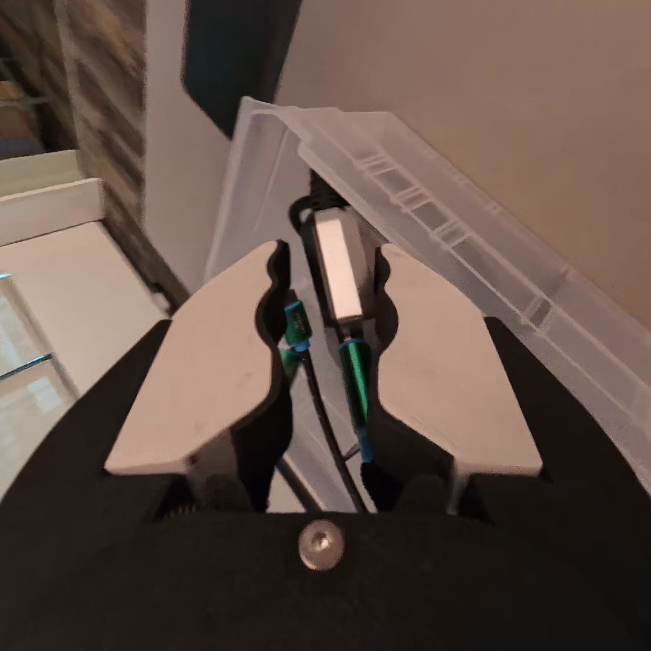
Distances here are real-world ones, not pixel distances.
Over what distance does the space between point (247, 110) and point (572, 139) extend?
0.14 metres

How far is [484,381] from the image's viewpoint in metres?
0.08

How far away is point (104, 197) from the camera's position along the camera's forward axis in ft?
9.47

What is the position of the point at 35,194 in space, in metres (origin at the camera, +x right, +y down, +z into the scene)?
(-1.957, -0.910, 2.582)

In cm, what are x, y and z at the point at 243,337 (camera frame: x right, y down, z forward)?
(-1.8, 0.2, 8.9)

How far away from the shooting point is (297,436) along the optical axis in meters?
0.32

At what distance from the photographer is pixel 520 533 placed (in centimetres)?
5.8

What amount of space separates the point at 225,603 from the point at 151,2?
17.50 inches

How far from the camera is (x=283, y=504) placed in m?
2.61

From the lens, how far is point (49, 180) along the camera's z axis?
2.86 metres

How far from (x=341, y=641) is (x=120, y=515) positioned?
3.5cm

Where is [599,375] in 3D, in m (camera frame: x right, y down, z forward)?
(0.101, 0.017, 0.144)

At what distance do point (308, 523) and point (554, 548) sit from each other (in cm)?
3.4

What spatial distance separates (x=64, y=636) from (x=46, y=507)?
0.80 inches

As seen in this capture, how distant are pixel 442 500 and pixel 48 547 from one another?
2.18 inches

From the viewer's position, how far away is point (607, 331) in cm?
16.7

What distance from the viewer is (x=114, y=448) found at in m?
0.07

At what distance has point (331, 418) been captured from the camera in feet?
1.18
